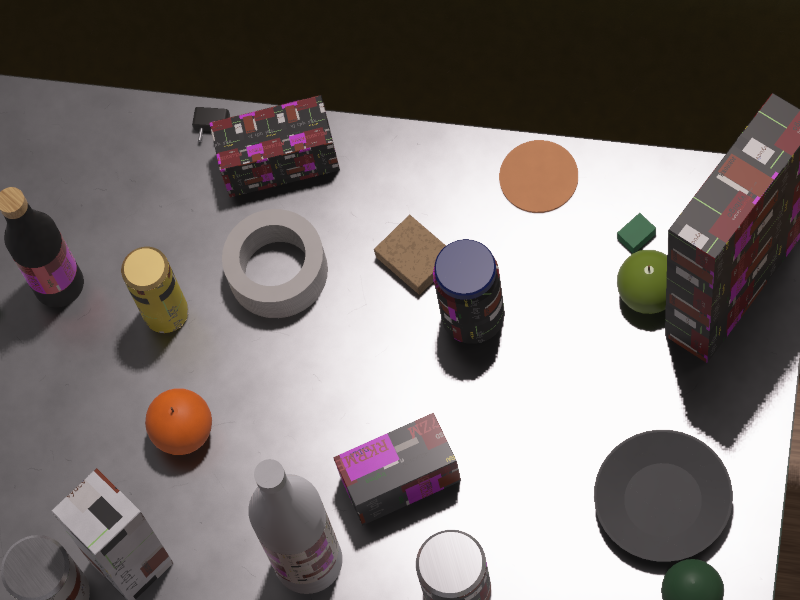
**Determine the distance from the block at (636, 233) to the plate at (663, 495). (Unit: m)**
0.31

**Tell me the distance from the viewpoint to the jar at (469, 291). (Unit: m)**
2.55

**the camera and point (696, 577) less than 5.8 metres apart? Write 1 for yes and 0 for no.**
1

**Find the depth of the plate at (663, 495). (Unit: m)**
2.59

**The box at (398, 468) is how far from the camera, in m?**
2.56

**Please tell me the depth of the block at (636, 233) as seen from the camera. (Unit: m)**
2.69

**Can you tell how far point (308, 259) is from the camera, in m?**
2.69

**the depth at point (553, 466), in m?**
2.61

